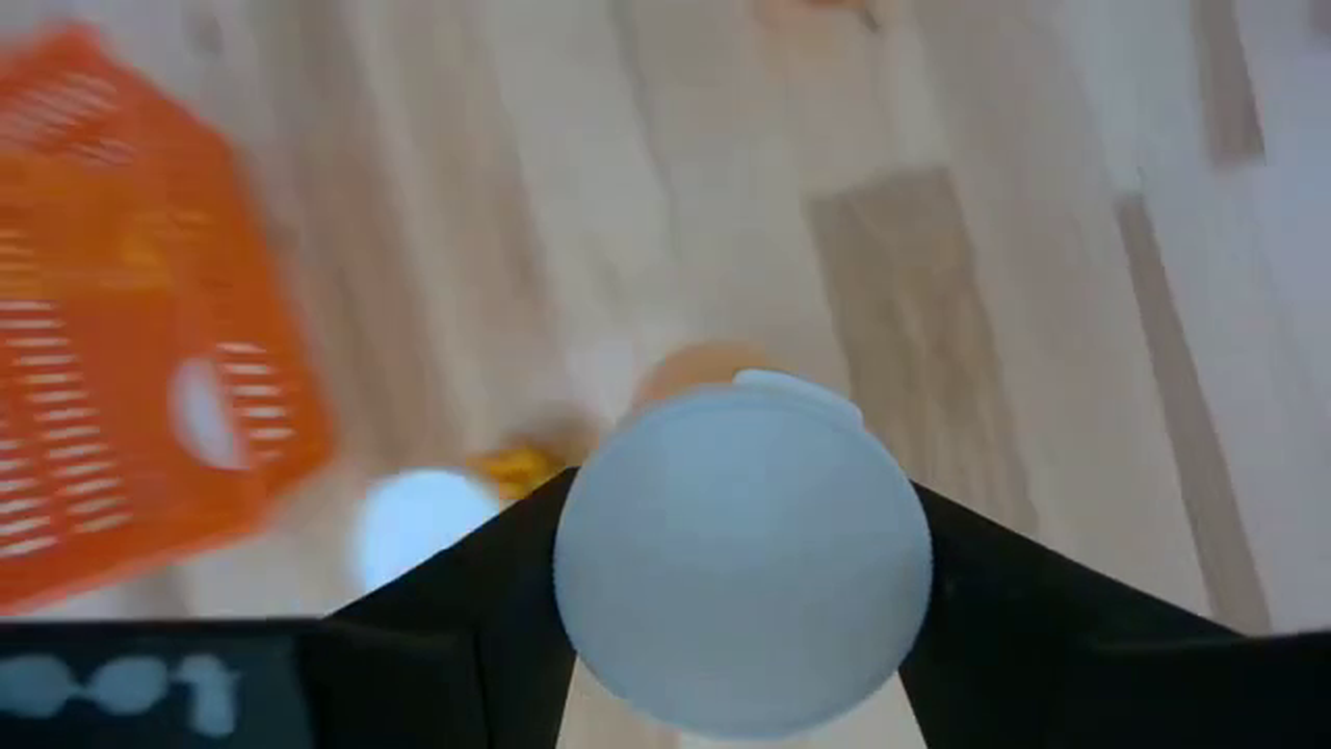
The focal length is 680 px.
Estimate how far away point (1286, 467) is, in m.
0.203
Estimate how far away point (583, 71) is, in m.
0.223
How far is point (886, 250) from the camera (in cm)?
21.4
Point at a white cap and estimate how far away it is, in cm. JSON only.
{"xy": [745, 562], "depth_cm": 7.9}
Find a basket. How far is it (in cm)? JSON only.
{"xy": [163, 427], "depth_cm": 25.4}
